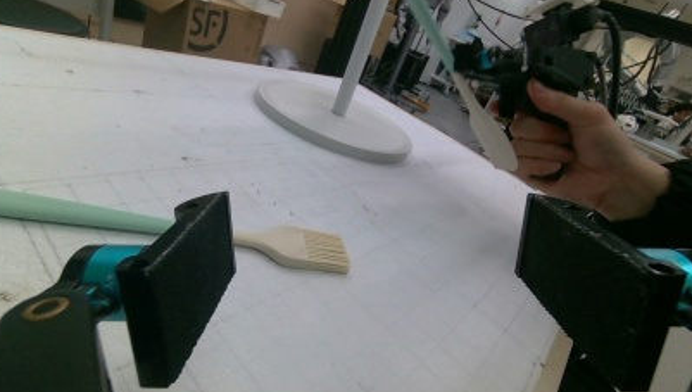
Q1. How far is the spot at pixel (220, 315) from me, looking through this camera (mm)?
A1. 172

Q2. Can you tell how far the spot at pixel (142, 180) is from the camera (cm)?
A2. 23.3

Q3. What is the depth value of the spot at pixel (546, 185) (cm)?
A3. 35.5

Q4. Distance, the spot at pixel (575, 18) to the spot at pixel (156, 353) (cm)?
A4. 39.2

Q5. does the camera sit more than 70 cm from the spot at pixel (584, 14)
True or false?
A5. False

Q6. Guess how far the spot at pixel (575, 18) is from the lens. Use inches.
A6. 12.7

